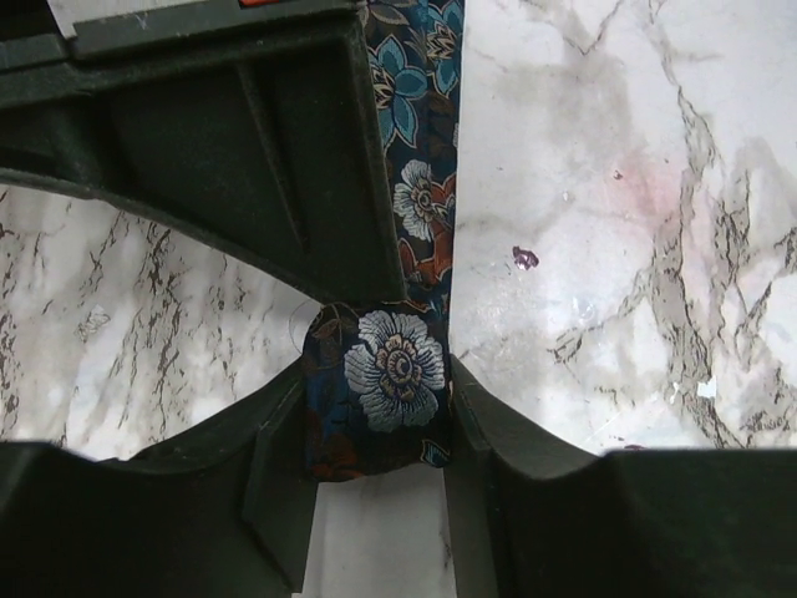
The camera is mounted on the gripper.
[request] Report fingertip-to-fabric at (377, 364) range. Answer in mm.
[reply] The fabric is located 43 mm from the end effector's fingertips.
